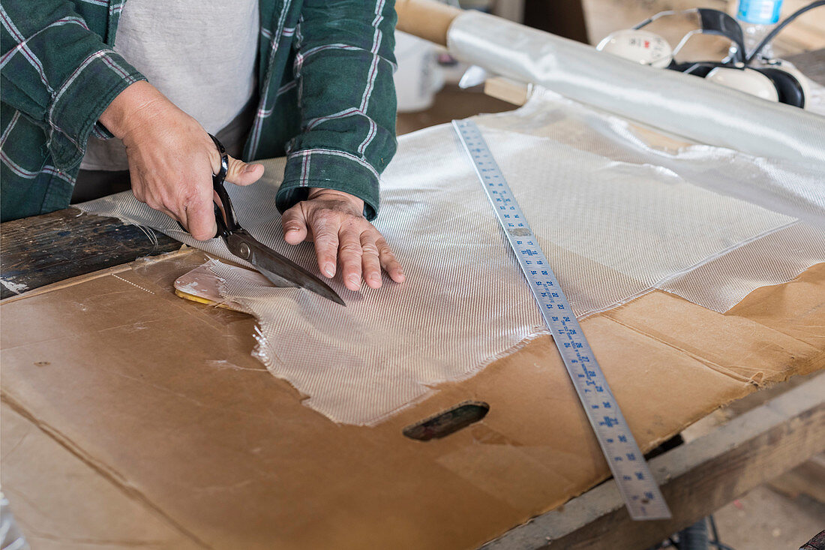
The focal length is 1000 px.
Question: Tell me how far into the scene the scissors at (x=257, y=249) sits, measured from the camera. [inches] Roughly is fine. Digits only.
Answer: 51

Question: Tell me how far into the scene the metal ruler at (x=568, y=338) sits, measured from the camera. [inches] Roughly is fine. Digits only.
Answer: 47

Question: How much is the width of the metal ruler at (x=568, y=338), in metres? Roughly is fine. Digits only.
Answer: 0.03

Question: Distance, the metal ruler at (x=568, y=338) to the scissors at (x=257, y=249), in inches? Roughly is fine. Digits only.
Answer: 16

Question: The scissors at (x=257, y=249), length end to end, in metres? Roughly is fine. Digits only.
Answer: 0.28

